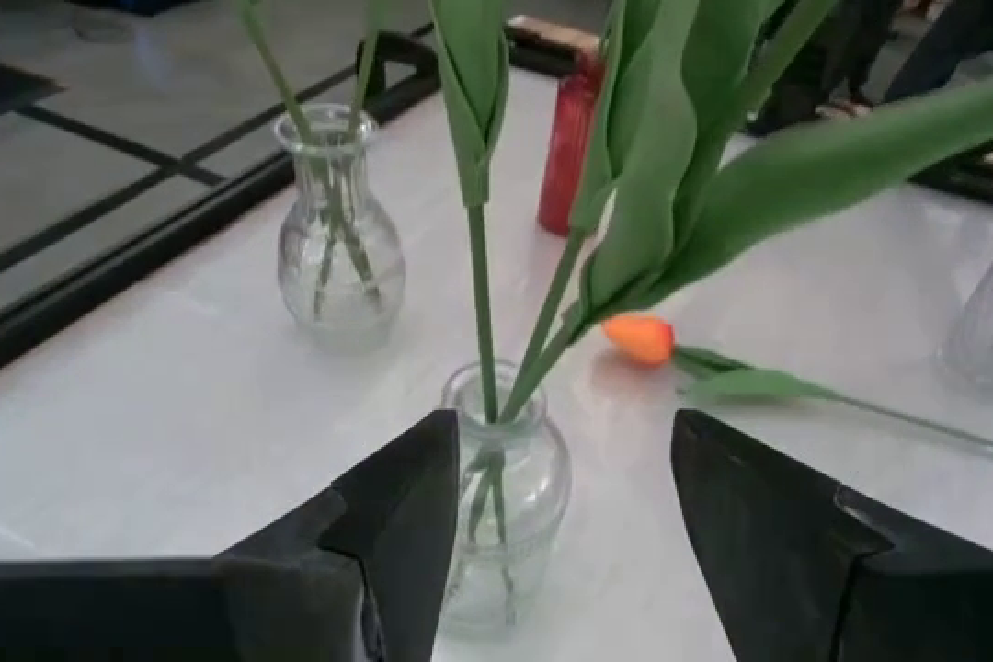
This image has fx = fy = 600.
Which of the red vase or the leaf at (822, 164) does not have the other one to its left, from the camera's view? the red vase
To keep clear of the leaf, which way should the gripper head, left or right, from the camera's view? left
